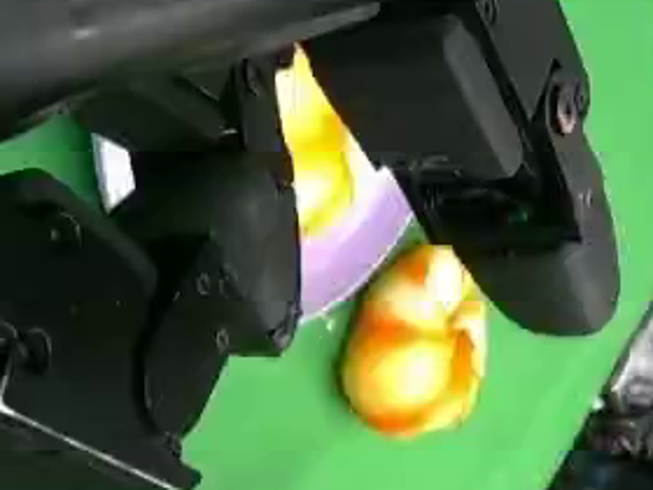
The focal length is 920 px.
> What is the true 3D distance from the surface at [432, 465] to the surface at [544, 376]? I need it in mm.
137 mm
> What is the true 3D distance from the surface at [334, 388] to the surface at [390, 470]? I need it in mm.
93 mm
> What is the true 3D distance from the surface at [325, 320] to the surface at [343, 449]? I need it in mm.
84 mm
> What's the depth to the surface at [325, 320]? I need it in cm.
44.1 cm
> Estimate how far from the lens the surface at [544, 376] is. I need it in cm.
65.7 cm
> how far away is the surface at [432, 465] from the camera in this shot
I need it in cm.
56.4 cm
